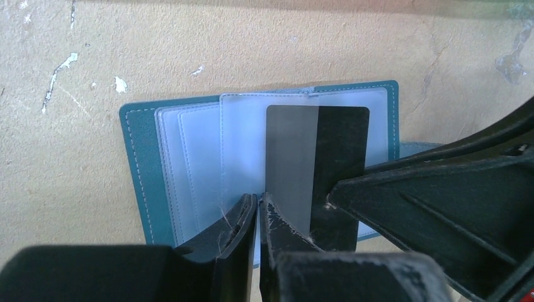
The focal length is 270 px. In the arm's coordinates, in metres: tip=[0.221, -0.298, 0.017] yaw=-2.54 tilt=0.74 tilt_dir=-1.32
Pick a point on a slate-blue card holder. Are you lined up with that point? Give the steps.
Slate-blue card holder: at (135, 163)
Spot straight below the gripper: (252, 194)
Error right in the image ≈ -0.061 m
Error up in the image ≈ 0.021 m
Image right, in the arm's axes = (cos(yaw), sin(yaw)) = (cos(-2.54), sin(-2.54)) = (-0.824, -0.566)
Image up, in the arm's axes = (-sin(yaw), cos(yaw)) = (0.566, -0.824)
Move = error right * image right + error up * image up = -0.061 * (-0.824, -0.566) + 0.021 * (0.566, -0.824) = (0.062, 0.017) m
Goal = tip + move = (0.221, -0.298) + (0.062, 0.017) = (0.283, -0.281) m
Distance to move = sqrt(0.062^2 + 0.017^2) = 0.064 m
Lined up (within 0.02 m)? 0.064 >= 0.02, so no
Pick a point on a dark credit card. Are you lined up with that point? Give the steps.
Dark credit card: at (343, 151)
Spot straight below the gripper: (252, 194)
Error right in the image ≈ 0.055 m
Error up in the image ≈ 0.024 m
Image right, in the arm's axes = (cos(yaw), sin(yaw)) = (cos(-2.54), sin(-2.54)) = (-0.824, -0.566)
Image up, in the arm's axes = (-sin(yaw), cos(yaw)) = (0.566, -0.824)
Move = error right * image right + error up * image up = 0.055 * (-0.824, -0.566) + 0.024 * (0.566, -0.824) = (-0.032, -0.051) m
Goal = tip + move = (0.221, -0.298) + (-0.032, -0.051) = (0.189, -0.349) m
Distance to move = sqrt((-0.032)^2 + (-0.051)^2) = 0.060 m
Lined up (within 0.02 m)? 0.060 >= 0.02, so no
